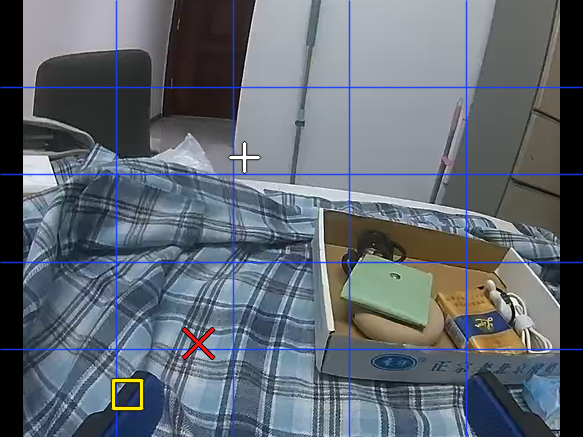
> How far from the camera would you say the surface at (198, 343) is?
23.9 cm
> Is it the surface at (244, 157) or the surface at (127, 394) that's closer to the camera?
the surface at (127, 394)
